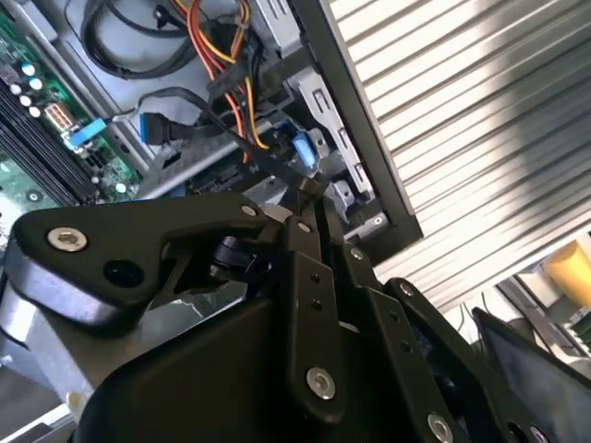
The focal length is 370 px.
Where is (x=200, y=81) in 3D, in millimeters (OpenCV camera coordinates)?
(-83, -123, 322)

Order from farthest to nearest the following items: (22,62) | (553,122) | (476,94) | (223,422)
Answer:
(553,122) → (476,94) → (22,62) → (223,422)

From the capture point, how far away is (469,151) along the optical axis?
42.1 centimetres

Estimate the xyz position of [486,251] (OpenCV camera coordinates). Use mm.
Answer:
(260, 42, 494)

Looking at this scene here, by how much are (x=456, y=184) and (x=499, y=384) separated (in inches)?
14.99

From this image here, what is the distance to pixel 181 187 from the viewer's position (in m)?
0.209

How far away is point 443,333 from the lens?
103mm

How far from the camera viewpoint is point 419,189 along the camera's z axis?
0.427 metres

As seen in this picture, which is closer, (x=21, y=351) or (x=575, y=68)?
(x=21, y=351)

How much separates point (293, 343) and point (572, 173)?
0.550 metres

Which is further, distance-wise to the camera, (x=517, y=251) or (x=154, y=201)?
(x=517, y=251)

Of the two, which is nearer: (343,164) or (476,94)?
(343,164)

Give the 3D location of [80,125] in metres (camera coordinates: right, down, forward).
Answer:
(-0.177, -0.079, 0.300)

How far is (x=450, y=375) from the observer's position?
96 millimetres

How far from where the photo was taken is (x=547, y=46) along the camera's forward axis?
39.1 cm

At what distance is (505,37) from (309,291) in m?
0.418

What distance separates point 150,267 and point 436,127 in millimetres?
394

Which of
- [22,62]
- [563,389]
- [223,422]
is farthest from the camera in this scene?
[563,389]

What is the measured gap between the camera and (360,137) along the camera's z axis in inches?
7.69

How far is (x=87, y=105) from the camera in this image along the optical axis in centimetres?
30.6

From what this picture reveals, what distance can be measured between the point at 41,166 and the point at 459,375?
342 millimetres

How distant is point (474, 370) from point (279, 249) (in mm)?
60

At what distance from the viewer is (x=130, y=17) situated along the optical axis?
290mm
